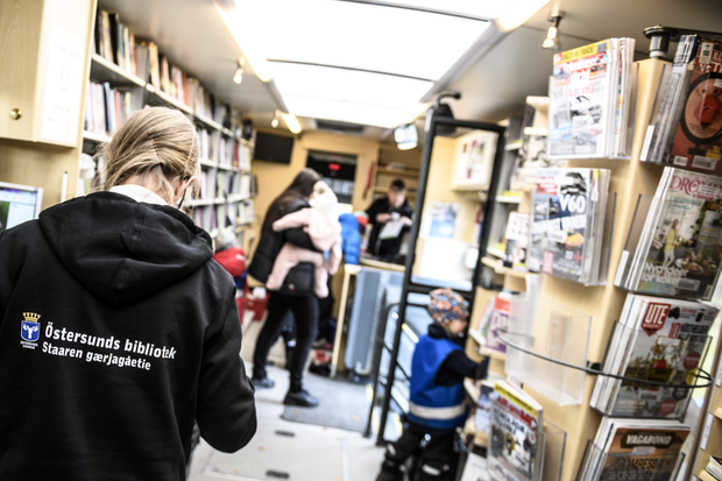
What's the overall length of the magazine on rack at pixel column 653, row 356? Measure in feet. 1.1
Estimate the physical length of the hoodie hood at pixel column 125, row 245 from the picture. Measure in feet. 1.1
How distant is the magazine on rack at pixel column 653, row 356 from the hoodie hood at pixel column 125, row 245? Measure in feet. 4.2
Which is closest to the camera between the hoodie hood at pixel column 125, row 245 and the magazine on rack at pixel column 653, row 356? hoodie hood
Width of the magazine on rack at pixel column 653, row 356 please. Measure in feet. 0.7
